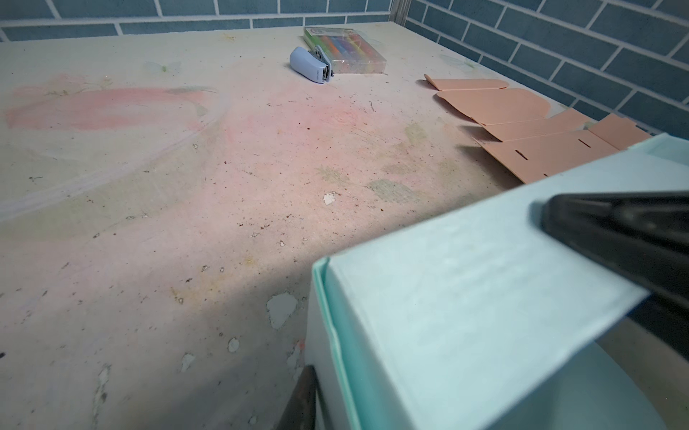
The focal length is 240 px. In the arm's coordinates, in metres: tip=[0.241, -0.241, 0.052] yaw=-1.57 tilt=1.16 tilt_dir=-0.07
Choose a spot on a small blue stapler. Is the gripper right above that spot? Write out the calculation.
Small blue stapler: at (312, 63)
Where the gripper would land: (333, 374)
Gap right in the picture ~ -0.025 m
Gap up in the picture ~ 0.370 m
Picture right, in the arm's axes = (cos(yaw), sin(yaw)) = (cos(-1.57), sin(-1.57)) = (0.001, -1.000)
Picture up, in the arm's axes = (-sin(yaw), cos(yaw)) = (1.000, 0.001)
Move = gap right * picture right + gap up * picture up = -0.025 * (0.001, -1.000) + 0.370 * (1.000, 0.001) = (0.370, 0.025) m
Target = tip + move = (0.241, -0.241) + (0.370, 0.025) = (0.611, -0.216) m
Distance to move = sqrt(0.370**2 + 0.025**2) = 0.371 m
Lined up (within 0.02 m)? 0.371 >= 0.02, so no
